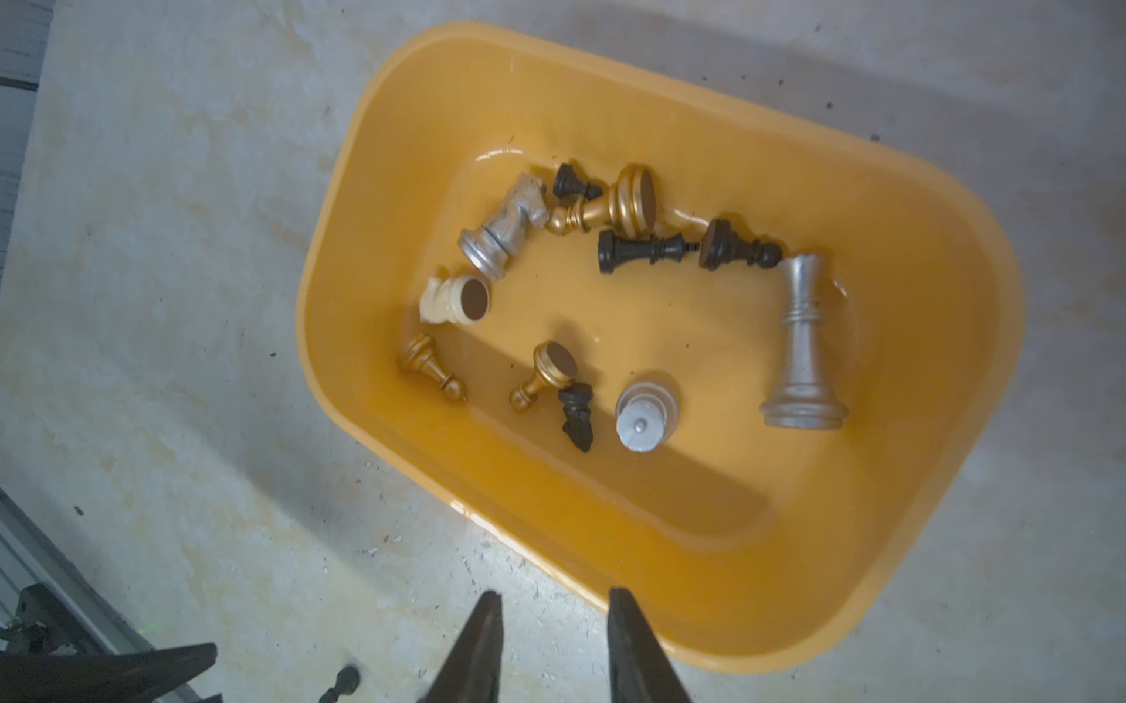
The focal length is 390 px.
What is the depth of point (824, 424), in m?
0.15
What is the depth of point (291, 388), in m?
0.27
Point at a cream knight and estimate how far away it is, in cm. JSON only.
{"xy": [454, 299], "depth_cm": 20.2}
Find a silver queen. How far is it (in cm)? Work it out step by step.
Position in the image: (800, 342)
Edges: (802, 253), (802, 429)
Size in pixels = 429 - 253 = 176 px
Actual size ≈ 6.6 cm
Depth = focal length * actual size / size in pixels = 390 * 6.6 / 176 = 14.6 cm
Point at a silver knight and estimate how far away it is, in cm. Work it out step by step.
Position in the image: (505, 229)
Edges: (473, 264), (543, 194)
Size in pixels = sqrt((543 - 473)^2 + (264 - 194)^2) = 99 px
Actual size ≈ 4.7 cm
Depth = focal length * actual size / size in pixels = 390 * 4.7 / 99 = 18.5 cm
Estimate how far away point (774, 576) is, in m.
0.16
